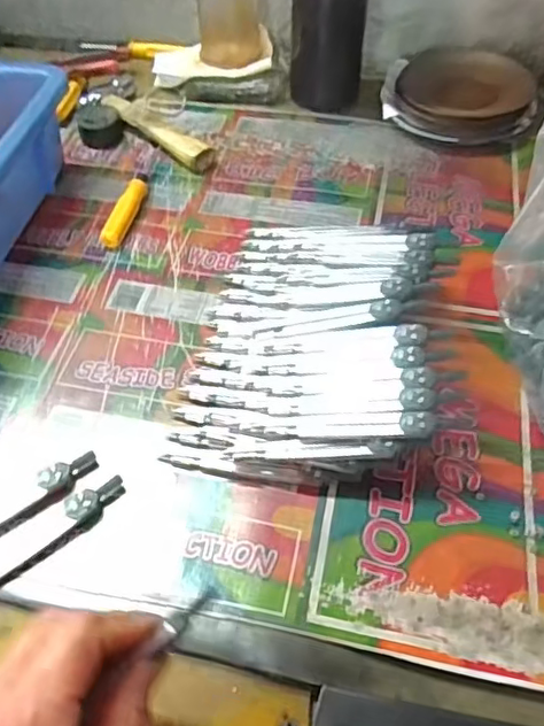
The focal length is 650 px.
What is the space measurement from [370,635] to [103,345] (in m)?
0.243

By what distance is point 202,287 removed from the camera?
462 mm

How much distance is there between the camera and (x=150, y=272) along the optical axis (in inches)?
18.69

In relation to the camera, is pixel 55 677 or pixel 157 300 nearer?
pixel 55 677

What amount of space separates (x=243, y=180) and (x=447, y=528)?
332 millimetres

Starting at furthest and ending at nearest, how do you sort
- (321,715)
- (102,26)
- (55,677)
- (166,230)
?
1. (102,26)
2. (166,230)
3. (321,715)
4. (55,677)

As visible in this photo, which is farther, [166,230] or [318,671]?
[166,230]

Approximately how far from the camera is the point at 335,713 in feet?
0.918

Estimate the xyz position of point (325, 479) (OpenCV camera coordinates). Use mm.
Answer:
(29, 64, 357)

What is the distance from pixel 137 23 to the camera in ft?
2.176

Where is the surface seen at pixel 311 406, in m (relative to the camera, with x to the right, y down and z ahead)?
(0.022, 0.024, 0.365)

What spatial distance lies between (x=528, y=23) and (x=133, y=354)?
0.482 meters

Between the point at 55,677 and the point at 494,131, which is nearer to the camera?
the point at 55,677

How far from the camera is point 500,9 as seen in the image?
0.608m

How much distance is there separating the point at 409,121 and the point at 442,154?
0.047m

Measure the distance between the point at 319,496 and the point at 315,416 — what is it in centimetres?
4.4

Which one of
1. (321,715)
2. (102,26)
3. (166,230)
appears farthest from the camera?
(102,26)

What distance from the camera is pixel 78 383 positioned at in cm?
40.7

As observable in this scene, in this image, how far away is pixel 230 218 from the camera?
0.515m

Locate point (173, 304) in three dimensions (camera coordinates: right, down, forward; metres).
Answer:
(-0.068, -0.040, 0.453)

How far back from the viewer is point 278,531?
342 mm

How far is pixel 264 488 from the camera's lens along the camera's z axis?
1.182 ft

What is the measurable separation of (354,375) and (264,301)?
9.2 cm
